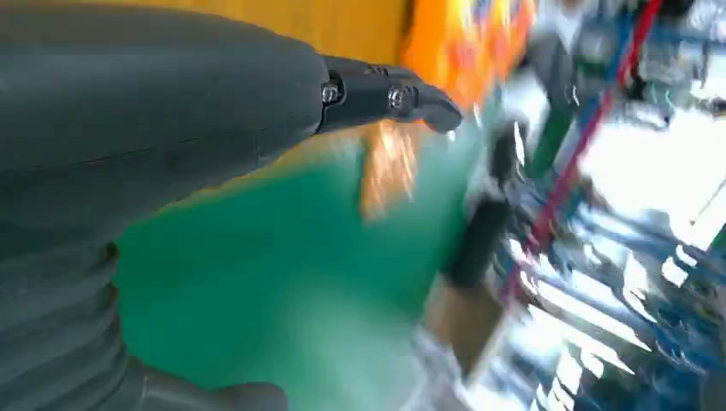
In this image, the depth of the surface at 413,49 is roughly 33.9 centimetres.
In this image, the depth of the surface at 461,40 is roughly 33.6 centimetres.
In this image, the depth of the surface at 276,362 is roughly 43.7 centimetres.
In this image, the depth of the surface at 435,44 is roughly 31.9 centimetres.
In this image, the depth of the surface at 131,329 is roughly 25.5 centimetres.
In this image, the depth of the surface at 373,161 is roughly 40.4 centimetres.
